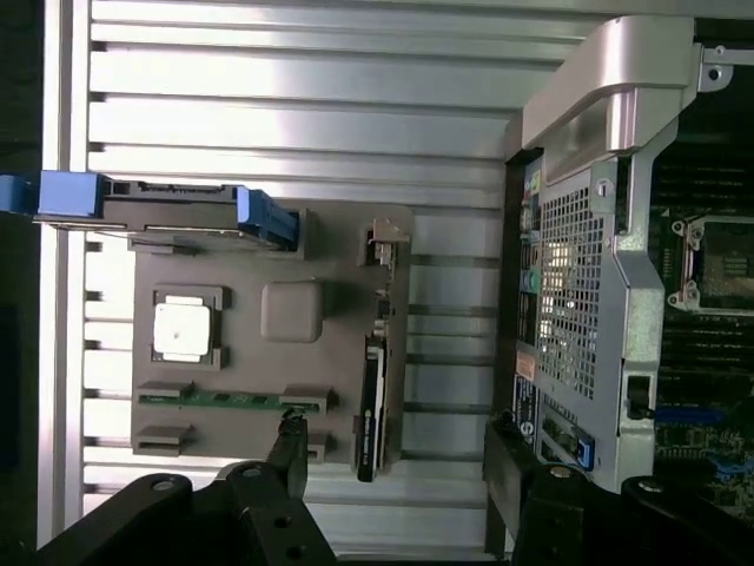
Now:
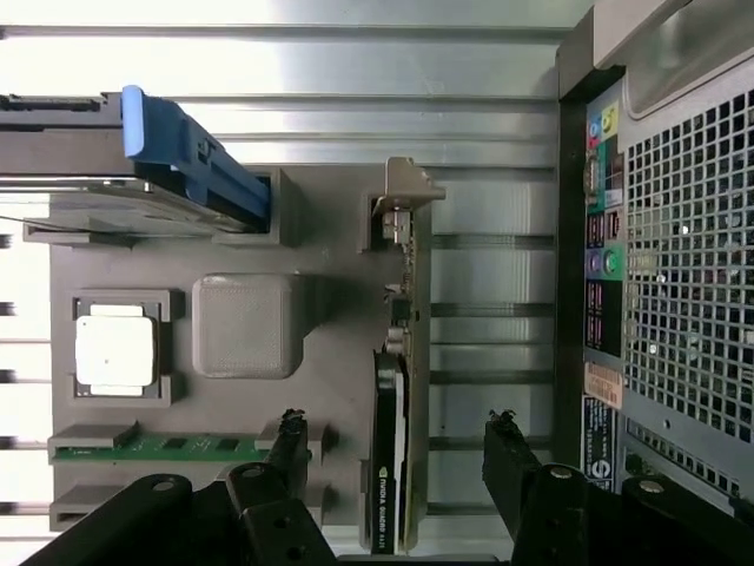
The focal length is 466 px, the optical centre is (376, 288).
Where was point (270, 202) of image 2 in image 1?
[298, 230]
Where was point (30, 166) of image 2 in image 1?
[183, 223]
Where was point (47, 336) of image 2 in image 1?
[131, 317]
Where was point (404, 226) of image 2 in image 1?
[387, 254]
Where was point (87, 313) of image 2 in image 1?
[163, 301]
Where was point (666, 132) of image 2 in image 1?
[563, 198]
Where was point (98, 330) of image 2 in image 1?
[170, 314]
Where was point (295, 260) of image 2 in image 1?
[312, 269]
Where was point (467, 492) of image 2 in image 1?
[432, 443]
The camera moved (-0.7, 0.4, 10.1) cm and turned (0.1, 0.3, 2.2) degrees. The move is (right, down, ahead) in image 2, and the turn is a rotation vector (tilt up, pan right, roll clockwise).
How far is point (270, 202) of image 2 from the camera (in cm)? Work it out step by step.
In image 1: (298, 230)
Lens distortion: small
Without the rotation = (298, 230) rotated by (-0.1, -0.3, -2.2) degrees = (293, 234)
Shift in y = 234 − 202 = 32 px
Pixels from centre = 234 − 288 = -54 px
Depth = (focal length × move down − pixels from centre × move ahead) ÷ shift = (466 × 0.4 − (-54) × 10.1) ÷ 32 = (186.4 − (-545.4)) ÷ 32 = 731.8 ÷ 32 = 22.9 cm
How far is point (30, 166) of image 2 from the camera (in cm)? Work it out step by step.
In image 1: (183, 223)
Lens distortion: small
Without the rotation = (183, 223) rotated by (-0.1, -0.3, -2.2) degrees = (178, 231)
Shift in x = 178 − 30 = 148 px
Pixels from centre = 178 − 376 = -198 px
Depth = (focal length × move right − pixels from centre × move ahead) ÷ shift = (466 × (-0.7) − (-198) × 10.1) ÷ 148 = (-326.2 − (-1999.8)) ÷ 148 = 1673.6 ÷ 148 = 11.3 cm
